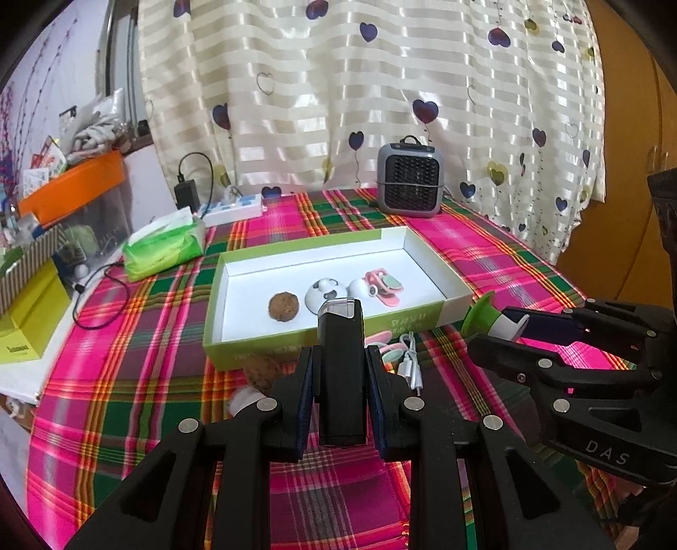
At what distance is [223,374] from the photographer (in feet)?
0.65

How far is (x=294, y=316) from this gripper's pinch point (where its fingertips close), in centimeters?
12.6

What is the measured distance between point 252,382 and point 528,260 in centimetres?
41.2

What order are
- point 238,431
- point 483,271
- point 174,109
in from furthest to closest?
point 174,109, point 483,271, point 238,431

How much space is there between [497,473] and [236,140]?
0.59 meters

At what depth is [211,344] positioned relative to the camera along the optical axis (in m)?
0.18

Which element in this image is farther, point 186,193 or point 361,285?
point 186,193

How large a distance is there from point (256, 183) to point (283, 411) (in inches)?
21.89

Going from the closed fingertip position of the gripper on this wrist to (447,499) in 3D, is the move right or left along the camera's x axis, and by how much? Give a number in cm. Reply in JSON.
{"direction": "right", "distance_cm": 2.5}

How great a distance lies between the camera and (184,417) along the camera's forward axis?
162mm

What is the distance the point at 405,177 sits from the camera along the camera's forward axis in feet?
1.34

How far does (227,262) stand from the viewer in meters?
0.30

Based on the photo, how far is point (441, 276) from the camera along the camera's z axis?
0.894ft

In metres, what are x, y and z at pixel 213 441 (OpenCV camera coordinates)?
(-0.038, 0.047, 0.062)

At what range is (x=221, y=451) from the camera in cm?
6.2

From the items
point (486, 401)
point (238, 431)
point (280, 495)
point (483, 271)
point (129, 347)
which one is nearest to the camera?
point (238, 431)

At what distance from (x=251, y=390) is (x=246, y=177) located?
0.49 metres

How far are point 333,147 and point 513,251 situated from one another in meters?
0.41

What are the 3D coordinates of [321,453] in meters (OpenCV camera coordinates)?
(-0.011, 0.111, 0.148)

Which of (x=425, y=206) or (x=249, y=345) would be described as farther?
(x=425, y=206)

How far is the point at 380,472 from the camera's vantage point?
13.6 cm

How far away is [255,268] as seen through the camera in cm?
30.9

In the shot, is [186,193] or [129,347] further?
[186,193]

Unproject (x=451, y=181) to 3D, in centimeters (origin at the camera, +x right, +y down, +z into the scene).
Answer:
(29.8, -27.9, 60.3)

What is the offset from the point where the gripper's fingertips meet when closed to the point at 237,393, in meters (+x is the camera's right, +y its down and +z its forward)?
(-0.068, 0.037, 0.026)

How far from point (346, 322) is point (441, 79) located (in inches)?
24.66

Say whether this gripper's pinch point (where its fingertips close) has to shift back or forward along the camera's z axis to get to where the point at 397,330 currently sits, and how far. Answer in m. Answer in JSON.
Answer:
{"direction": "forward", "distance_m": 0.089}
